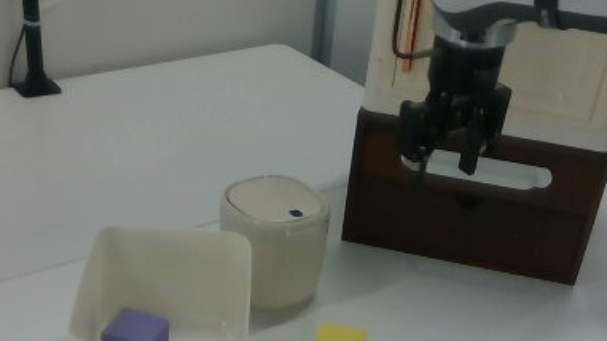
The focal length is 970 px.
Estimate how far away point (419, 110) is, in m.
1.00
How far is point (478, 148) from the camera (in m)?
1.09
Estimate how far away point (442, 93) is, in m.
1.01
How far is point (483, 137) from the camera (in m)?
1.08
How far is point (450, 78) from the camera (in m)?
0.99
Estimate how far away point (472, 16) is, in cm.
82.1
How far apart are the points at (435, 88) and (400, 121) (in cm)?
5.0
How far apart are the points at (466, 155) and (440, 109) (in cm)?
10.8
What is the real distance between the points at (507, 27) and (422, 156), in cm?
16.0
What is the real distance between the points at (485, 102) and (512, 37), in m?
0.09
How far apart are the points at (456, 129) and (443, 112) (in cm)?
3.6
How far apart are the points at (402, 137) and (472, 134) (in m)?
0.10
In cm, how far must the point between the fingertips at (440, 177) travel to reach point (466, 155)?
4.2
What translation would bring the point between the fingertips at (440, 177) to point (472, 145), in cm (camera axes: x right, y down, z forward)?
3.6, -3.6, -0.1
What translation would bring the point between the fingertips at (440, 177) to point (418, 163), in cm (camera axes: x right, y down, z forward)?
-3.1, -1.0, -4.7
